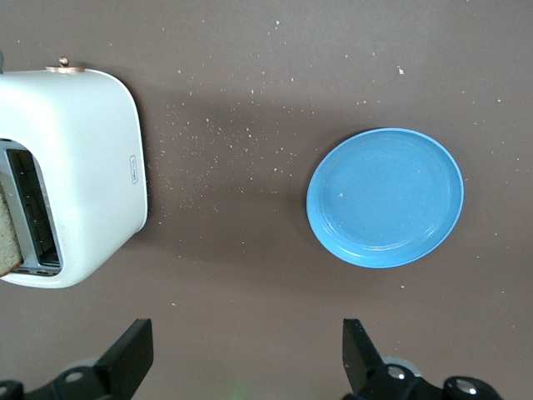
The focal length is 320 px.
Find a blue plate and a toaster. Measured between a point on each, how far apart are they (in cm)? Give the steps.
Blue plate: pixel (386, 193), depth ≈ 43.2 cm
Toaster: pixel (72, 179), depth ≈ 30.8 cm
Offset across the image ≈ 34.5 cm
Depth offset = 43.2 − 30.8 = 12.4 cm
Straight-line distance = √(offset across the image² + depth offset²) = √(34.5² + 12.4²) = 36.7 cm
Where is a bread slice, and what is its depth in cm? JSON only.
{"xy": [10, 250], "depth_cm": 33.2}
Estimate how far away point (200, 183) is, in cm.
46.2
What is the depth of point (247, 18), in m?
0.37
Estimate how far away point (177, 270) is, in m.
0.53
